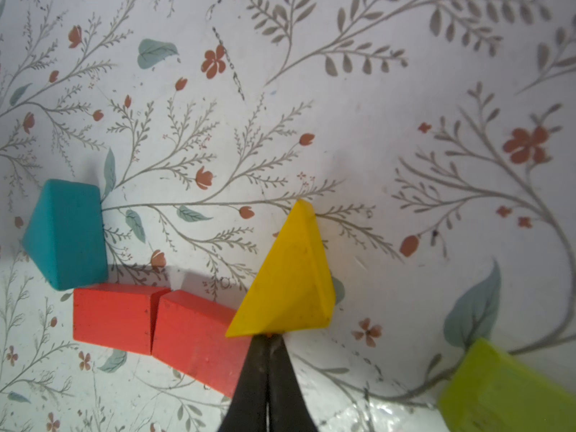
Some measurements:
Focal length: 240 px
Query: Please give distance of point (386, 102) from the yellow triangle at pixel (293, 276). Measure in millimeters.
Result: 79 mm.
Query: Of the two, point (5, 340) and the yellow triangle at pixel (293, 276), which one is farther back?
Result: Point (5, 340).
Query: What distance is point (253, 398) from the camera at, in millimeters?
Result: 66 mm.
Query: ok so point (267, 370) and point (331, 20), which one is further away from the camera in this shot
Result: Point (331, 20).
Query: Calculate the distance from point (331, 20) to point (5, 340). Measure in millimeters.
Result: 310 mm.
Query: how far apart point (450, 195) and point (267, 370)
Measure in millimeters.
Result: 91 mm.
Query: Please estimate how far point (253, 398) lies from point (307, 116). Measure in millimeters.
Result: 105 mm.
